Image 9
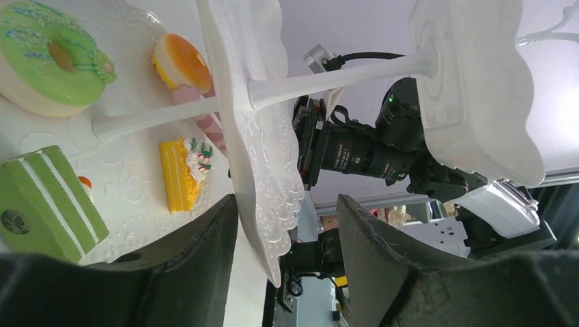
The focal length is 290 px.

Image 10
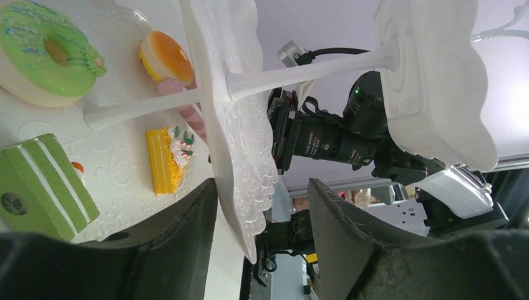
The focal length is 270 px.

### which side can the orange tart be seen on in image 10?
left

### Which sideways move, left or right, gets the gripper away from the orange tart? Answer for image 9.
right

